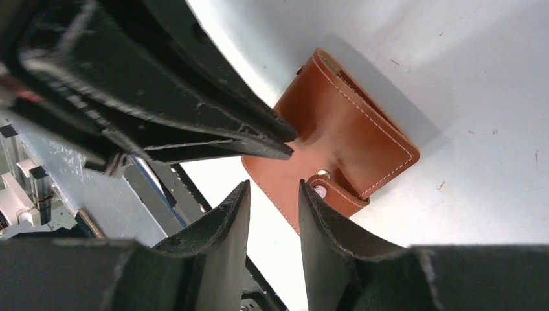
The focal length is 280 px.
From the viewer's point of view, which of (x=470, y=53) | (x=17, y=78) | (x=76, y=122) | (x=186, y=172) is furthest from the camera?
(x=186, y=172)

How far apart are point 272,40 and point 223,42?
43mm

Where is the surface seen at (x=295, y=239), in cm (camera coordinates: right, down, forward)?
(1.6, 7.2, 24.0)

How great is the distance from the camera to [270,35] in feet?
0.562

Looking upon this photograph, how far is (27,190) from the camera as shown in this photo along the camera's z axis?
793mm

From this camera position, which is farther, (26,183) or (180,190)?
(26,183)

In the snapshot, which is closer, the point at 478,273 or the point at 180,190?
the point at 478,273

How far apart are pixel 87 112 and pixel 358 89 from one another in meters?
0.125

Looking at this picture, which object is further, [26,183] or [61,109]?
[26,183]

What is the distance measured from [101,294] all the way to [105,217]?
591 millimetres

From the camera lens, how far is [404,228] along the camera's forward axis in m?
0.174

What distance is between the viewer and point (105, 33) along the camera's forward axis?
0.078m

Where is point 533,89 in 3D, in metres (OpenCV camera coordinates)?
(0.105, -0.027, 0.113)

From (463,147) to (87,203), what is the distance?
644 mm

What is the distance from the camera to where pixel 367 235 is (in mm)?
80

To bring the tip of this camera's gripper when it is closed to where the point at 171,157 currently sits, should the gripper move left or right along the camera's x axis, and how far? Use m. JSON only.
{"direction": "left", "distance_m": 0.056}

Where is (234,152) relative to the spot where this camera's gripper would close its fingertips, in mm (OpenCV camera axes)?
(-23, -19, 12)

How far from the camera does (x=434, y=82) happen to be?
13.2 cm

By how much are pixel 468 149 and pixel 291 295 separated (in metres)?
0.221

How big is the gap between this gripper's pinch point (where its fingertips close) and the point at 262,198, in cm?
9.6

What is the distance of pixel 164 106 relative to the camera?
0.333 ft

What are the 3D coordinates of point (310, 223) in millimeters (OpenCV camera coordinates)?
(12, 24, 99)

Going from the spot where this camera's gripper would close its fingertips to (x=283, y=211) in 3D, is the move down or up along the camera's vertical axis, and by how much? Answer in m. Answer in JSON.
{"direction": "down", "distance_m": 0.024}

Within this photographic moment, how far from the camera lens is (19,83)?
0.236ft

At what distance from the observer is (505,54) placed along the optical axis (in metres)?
0.113

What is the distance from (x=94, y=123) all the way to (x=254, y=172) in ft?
0.390

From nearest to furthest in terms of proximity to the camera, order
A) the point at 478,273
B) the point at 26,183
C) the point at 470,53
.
the point at 478,273 → the point at 470,53 → the point at 26,183
